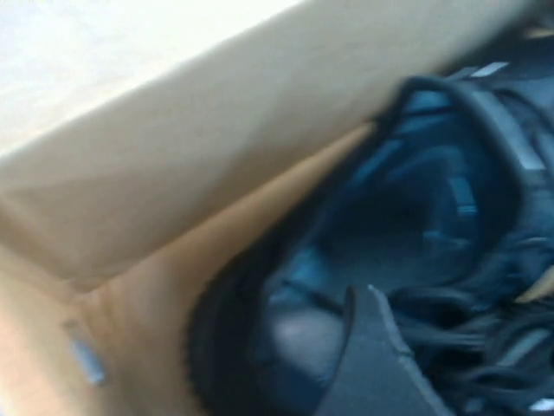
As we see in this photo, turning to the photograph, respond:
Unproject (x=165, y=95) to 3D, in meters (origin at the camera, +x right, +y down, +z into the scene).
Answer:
(-0.031, -0.036, 0.151)

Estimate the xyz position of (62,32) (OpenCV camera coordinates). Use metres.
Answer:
(-0.060, -0.053, 0.150)

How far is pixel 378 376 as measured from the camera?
0.08m

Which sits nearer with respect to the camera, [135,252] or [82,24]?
[82,24]

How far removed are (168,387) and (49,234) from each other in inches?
3.91

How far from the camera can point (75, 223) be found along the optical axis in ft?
0.60

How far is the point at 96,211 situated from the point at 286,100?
8.1 cm

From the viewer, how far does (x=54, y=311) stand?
0.708ft

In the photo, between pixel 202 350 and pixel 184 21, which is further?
pixel 202 350

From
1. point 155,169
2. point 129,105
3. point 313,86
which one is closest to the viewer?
point 129,105

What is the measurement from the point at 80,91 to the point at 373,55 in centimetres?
12.2

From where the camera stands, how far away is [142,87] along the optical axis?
0.14 meters

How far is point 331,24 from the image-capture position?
0.17 meters

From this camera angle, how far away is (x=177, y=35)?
150mm

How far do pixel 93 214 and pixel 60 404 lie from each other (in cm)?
7.2

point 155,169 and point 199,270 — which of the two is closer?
point 155,169

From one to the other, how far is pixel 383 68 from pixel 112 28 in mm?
126

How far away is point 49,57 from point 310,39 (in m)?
0.08

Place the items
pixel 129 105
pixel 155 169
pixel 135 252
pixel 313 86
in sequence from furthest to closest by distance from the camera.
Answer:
pixel 135 252 > pixel 313 86 > pixel 155 169 > pixel 129 105

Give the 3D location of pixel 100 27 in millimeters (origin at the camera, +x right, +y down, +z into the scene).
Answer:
(-49, -55, 151)

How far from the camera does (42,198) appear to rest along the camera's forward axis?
0.16 m

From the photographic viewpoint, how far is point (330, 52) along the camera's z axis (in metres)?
0.19

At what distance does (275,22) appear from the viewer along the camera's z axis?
154mm
